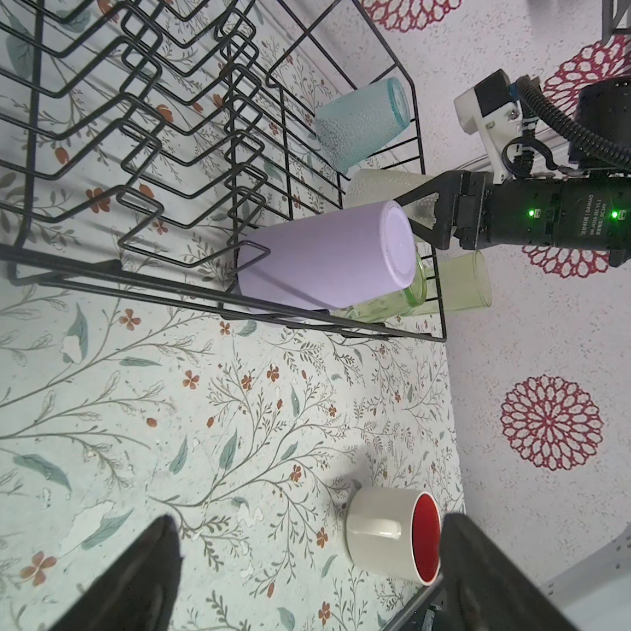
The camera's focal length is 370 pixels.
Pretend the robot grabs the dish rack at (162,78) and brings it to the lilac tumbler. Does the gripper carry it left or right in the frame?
right
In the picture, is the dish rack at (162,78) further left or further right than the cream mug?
left
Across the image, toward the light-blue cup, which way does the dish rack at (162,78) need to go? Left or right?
right
